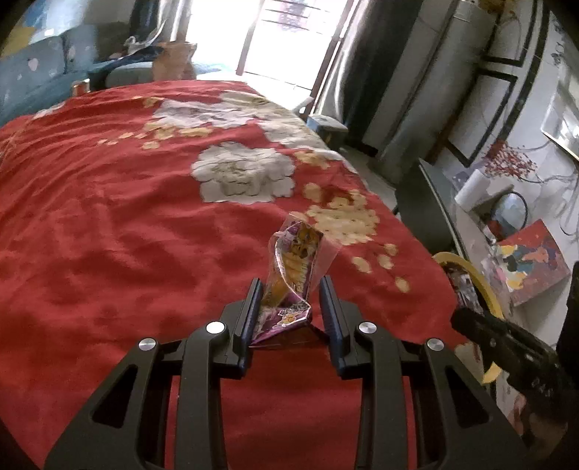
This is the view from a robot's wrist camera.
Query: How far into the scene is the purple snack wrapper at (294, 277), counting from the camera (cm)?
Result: 11.2 cm.
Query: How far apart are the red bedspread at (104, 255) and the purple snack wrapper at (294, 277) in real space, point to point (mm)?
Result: 135 mm.
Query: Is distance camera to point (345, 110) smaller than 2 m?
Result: Yes.
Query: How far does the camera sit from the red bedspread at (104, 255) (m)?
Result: 0.123 m.
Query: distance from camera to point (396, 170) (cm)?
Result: 163.7 cm.
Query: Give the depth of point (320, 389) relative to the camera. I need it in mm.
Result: 113 mm.
